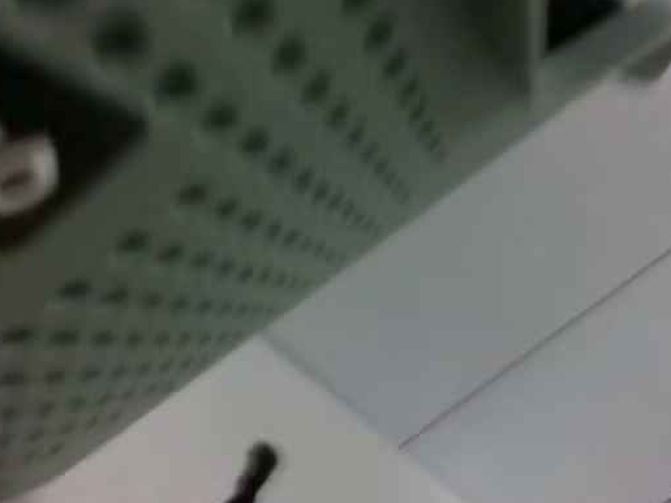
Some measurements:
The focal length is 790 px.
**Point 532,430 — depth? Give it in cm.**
The depth is 62.6 centimetres.

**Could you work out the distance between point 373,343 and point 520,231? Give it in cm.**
12.5 centimetres or so.

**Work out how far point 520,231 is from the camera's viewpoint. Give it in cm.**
Its depth is about 52.9 centimetres.

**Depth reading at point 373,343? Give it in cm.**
Its depth is about 54.9 centimetres.

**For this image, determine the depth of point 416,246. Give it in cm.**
Somewhere near 51.8 centimetres.

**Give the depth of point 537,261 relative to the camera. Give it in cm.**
The depth is 54.4 centimetres.

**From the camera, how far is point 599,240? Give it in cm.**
The camera is 54.7 centimetres from point 599,240.

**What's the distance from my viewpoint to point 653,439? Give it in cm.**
That's 67.0 centimetres.

